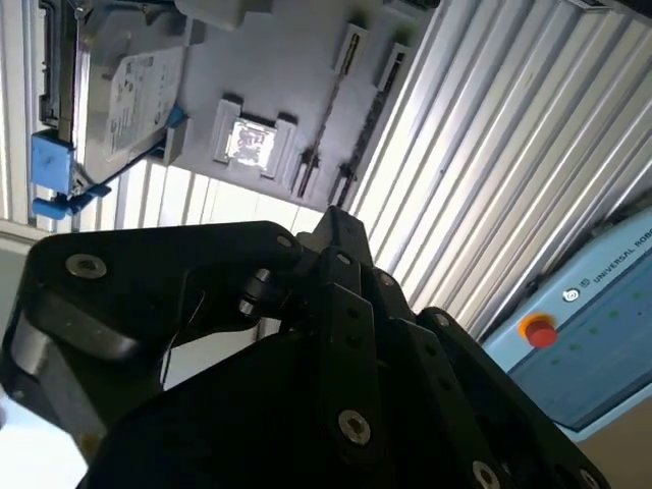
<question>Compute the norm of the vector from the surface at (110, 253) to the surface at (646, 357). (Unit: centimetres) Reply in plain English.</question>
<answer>The straight-line distance between the surface at (110, 253) and the surface at (646, 357) is 56.5 cm.</answer>
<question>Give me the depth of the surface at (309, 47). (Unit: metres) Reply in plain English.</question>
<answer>In camera coordinates, the surface at (309, 47) has a depth of 0.310 m.</answer>
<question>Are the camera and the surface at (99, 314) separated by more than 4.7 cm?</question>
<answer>Yes</answer>
